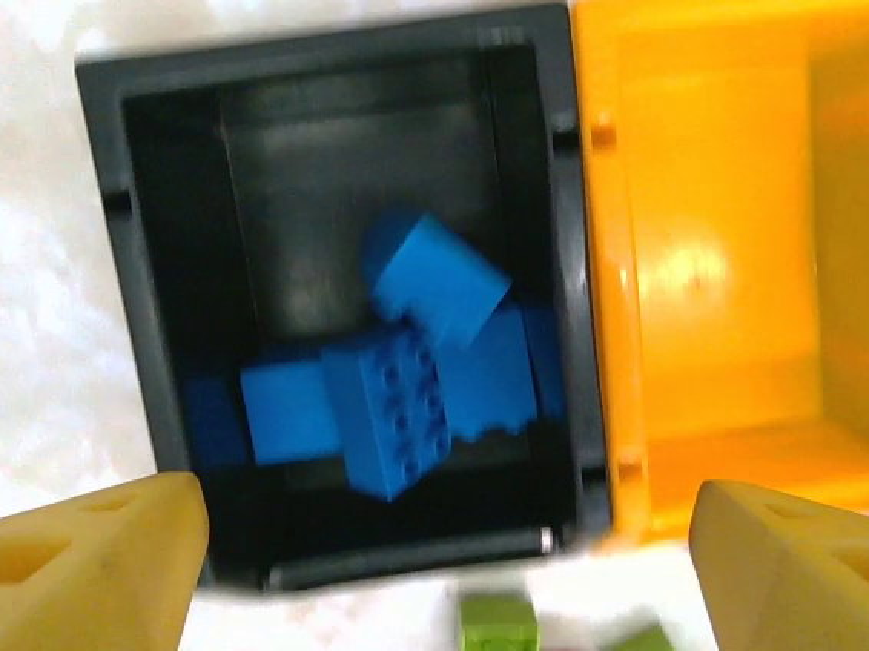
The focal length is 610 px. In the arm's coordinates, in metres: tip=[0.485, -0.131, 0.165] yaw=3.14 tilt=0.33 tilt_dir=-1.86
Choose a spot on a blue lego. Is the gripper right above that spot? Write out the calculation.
Blue lego: pixel (381, 375)
Where the gripper would land: (417, 351)
Gap right in the image ≈ -0.011 m
Gap up in the image ≈ -0.005 m
Image right, in the arm's axes = (cos(yaw), sin(yaw)) = (cos(3.14), sin(3.14)) = (-1.000, 0.002)
Image up, in the arm's axes = (-sin(yaw), cos(yaw)) = (-0.002, -1.000)
Move = gap right × image right + gap up × image up = -0.011 × (-1.000, 0.002) + (-0.005) × (-0.002, -1.000) = (0.011, 0.005) m
New position = tip + move = (0.485, -0.131) + (0.011, 0.005) = (0.496, -0.126) m
Distance to move = √(0.011² + 0.005²) = 0.012 m
Lined up (within 0.02 m)? 0.012 < 0.02, so yes
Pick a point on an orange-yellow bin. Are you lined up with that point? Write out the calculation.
Orange-yellow bin: pixel (763, 120)
Where the gripper would land: (417, 351)
Gap right in the image ≈ 0.134 m
Gap up in the image ≈ 0.079 m
Image right, in the arm's axes = (cos(yaw), sin(yaw)) = (cos(3.14), sin(3.14)) = (-1.000, 0.002)
Image up, in the arm's axes = (-sin(yaw), cos(yaw)) = (-0.002, -1.000)
Move = gap right × image right + gap up × image up = 0.134 × (-1.000, 0.002) + 0.079 × (-0.002, -1.000) = (-0.134, -0.079) m
New position = tip + move = (0.485, -0.131) + (-0.134, -0.079) = (0.351, -0.210) m
Distance to move = √((-0.134)² + (-0.079)²) = 0.156 m
Lined up (within 0.02 m)? 0.156 ≥ 0.02, so no
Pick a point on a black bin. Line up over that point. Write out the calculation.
Black bin: pixel (247, 160)
Where the gripper would land: (417, 351)
Gap right in the image ≈ -0.060 m
Gap up in the image ≈ 0.063 m
Image right, in the arm's axes = (cos(yaw), sin(yaw)) = (cos(3.14), sin(3.14)) = (-1.000, 0.002)
Image up, in the arm's axes = (-sin(yaw), cos(yaw)) = (-0.002, -1.000)
Move = gap right × image right + gap up × image up = -0.060 × (-1.000, 0.002) + 0.063 × (-0.002, -1.000) = (0.060, -0.063) m
New position = tip + move = (0.485, -0.131) + (0.060, -0.063) = (0.545, -0.194) m
Distance to move = √(0.060² + (-0.063)²) = 0.087 m
Lined up before the move (within 0.02 m)? 0.087 ≥ 0.02, so no
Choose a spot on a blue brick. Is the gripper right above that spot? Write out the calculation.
Blue brick: pixel (487, 375)
Where the gripper would land: (417, 351)
Gap right in the image ≈ 0.024 m
Gap up in the image ≈ -0.010 m
Image right, in the arm's axes = (cos(yaw), sin(yaw)) = (cos(3.14), sin(3.14)) = (-1.000, 0.002)
Image up, in the arm's axes = (-sin(yaw), cos(yaw)) = (-0.002, -1.000)
Move = gap right × image right + gap up × image up = 0.024 × (-1.000, 0.002) + (-0.010) × (-0.002, -1.000) = (-0.024, 0.010) m
New position = tip + move = (0.485, -0.131) + (-0.024, 0.010) = (0.461, -0.121) m
Distance to move = √((-0.024)² + 0.010²) = 0.026 m
Lined up (within 0.02 m)? 0.026 ≥ 0.02, so no
